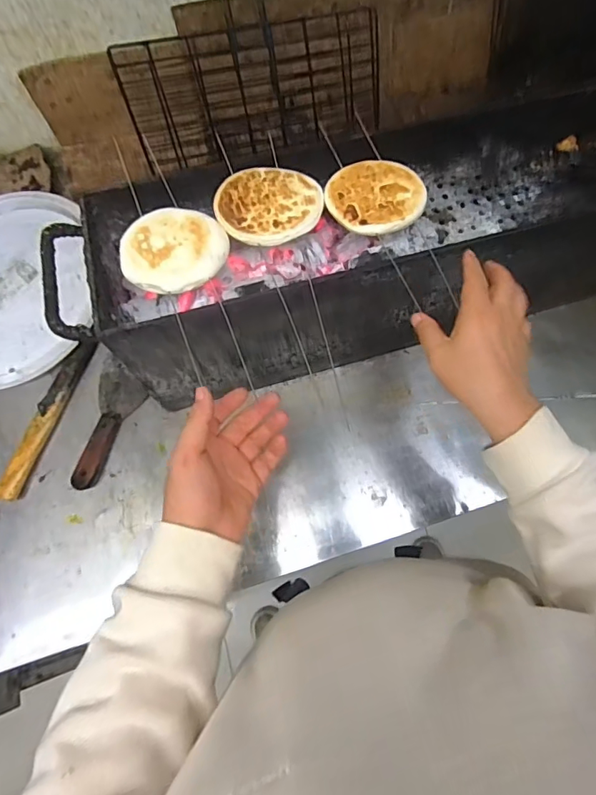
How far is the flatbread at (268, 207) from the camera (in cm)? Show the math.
Edge pixels: (213, 207), (323, 207)
True size ≈ 12.3 cm
Size in the image = 323 − 213 = 110 px
Focal length ≈ 500 px
Distance from the camera = focal length × true size ÷ size in the image = 500 × 12.3 ÷ 110 = 55.9 cm
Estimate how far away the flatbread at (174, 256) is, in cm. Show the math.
Edge pixels: (119, 251), (230, 251)
True size ≈ 11.8 cm
Size in the image = 230 − 119 = 111 px
Distance from the camera = focal length × true size ÷ size in the image = 500 × 11.8 ÷ 111 = 53.2 cm
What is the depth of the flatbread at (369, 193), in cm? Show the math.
Edge pixels: (323, 198), (427, 198)
True size ≈ 11.9 cm
Size in the image = 427 − 323 = 104 px
Distance from the camera = focal length × true size ÷ size in the image = 500 × 11.9 ÷ 104 = 57.2 cm
